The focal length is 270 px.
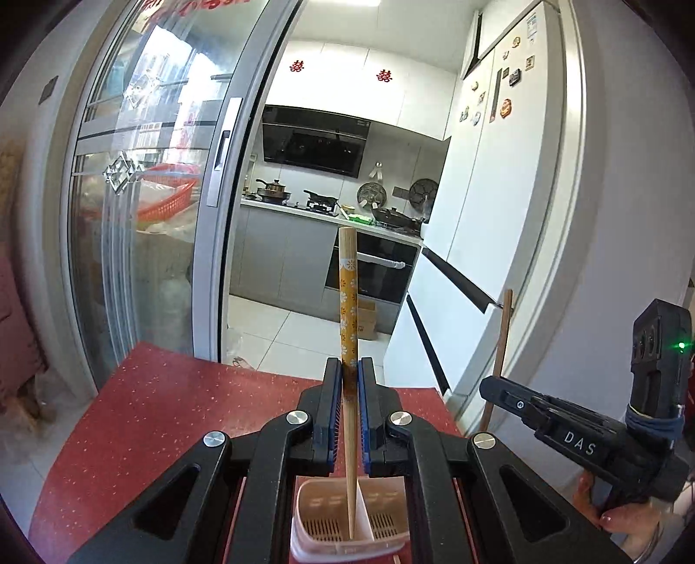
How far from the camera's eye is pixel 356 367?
117mm

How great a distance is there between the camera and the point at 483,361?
622mm

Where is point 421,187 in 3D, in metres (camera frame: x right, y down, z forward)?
(0.650, -0.985, 2.233)

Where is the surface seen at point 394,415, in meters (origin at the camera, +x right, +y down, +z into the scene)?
(0.015, 0.040, 0.083)

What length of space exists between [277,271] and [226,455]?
6.841 feet

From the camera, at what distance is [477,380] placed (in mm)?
638

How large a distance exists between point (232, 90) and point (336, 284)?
1.71 m

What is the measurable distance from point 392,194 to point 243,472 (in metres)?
2.46

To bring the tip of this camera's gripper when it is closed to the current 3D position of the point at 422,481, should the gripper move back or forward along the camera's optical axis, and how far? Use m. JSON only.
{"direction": "back", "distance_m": 0.076}

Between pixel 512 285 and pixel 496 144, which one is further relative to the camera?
pixel 496 144

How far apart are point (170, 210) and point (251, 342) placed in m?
1.21

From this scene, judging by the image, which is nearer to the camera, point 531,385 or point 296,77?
point 531,385

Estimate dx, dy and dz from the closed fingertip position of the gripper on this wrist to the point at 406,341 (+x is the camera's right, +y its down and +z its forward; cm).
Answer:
(28.0, 19.0, 116.5)

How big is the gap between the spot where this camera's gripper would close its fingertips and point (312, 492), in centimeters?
23.8

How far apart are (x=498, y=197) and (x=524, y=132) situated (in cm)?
22.1

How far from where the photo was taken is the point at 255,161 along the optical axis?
7.170 feet

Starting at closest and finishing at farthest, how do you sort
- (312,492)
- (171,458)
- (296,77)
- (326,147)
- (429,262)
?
1. (312,492)
2. (171,458)
3. (429,262)
4. (296,77)
5. (326,147)

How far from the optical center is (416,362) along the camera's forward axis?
1.06 meters

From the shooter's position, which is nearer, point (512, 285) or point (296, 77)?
point (512, 285)

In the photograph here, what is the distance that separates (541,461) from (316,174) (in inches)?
97.88

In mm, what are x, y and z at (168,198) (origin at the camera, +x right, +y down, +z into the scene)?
(-433, -233, 504)

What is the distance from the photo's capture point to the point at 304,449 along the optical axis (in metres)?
0.07

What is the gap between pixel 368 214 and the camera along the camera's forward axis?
2.33 metres

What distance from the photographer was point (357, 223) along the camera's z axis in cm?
190.3

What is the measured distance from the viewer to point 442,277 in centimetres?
101.8

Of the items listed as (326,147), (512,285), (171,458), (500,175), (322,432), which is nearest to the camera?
(322,432)

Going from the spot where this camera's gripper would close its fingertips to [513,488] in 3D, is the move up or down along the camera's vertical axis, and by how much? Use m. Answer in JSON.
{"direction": "down", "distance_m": 0.019}
